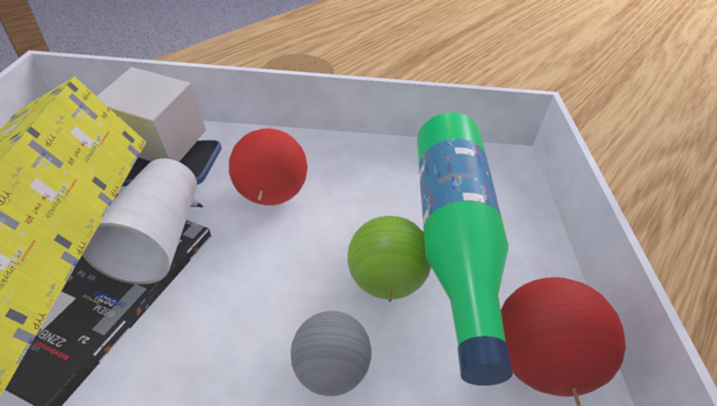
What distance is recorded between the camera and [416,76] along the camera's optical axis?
671 mm

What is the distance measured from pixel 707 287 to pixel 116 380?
51.0cm

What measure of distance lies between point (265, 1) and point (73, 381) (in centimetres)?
271.0

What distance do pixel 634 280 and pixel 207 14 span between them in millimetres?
2602

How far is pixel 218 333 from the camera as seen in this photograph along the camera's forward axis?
13.75 inches

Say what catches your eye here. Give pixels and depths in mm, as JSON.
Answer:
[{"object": "box", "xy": [156, 112], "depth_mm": 392}, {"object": "ball", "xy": [331, 353], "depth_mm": 287}, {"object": "cup", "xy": [149, 216], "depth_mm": 338}, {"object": "bottle", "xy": [465, 241], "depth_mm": 304}]

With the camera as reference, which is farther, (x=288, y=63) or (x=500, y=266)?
(x=288, y=63)

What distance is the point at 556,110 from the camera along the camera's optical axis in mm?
495

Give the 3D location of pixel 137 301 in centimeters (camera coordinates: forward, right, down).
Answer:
(35.1, -17.4, 7.7)

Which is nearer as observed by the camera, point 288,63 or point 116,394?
point 116,394

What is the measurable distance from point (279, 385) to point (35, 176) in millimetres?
214

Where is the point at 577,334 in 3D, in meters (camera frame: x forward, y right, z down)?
(0.280, 0.138, 0.082)

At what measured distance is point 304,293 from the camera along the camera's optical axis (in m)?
0.380

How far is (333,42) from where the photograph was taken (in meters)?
0.735

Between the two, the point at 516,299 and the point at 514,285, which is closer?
the point at 516,299

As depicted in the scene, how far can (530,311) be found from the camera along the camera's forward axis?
298mm

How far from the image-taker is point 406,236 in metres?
0.343

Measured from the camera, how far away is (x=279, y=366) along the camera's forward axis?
0.333 m
